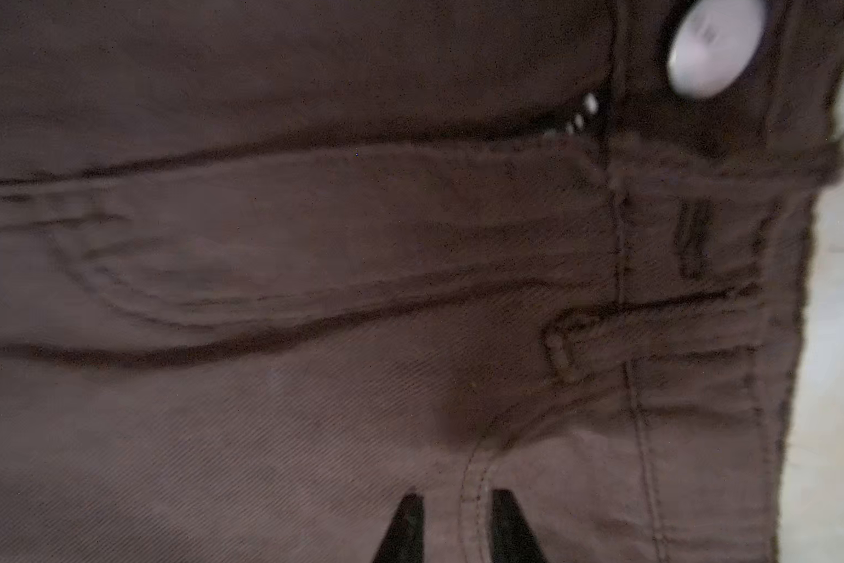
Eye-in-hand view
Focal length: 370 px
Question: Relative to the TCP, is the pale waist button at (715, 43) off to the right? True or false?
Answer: true

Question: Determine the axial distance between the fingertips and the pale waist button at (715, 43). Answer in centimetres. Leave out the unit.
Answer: 4

